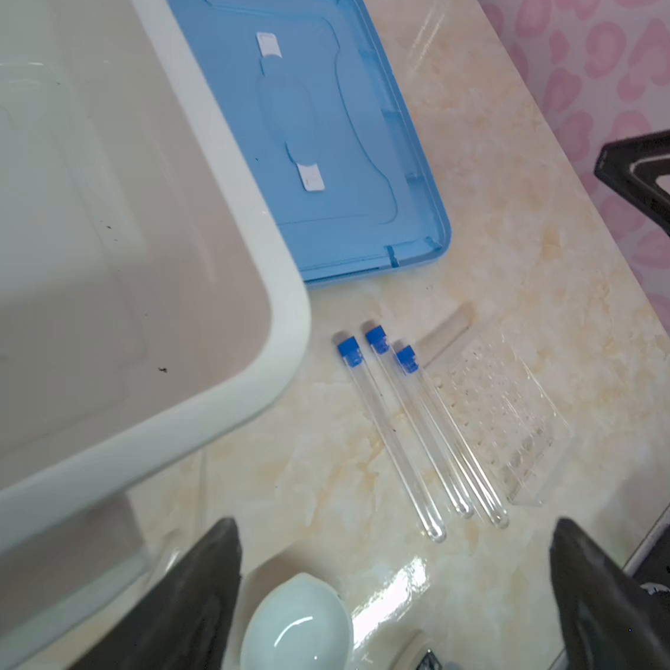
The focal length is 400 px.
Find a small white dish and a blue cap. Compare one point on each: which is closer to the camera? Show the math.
Small white dish: at (298, 634), depth ≈ 25.0 cm
Blue cap: at (349, 348), depth ≈ 31.6 cm
Compare the depths: 25.0 < 31.6
Closer to the camera: small white dish
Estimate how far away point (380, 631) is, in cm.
27.0
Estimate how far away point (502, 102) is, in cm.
52.2
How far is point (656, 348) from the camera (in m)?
0.49
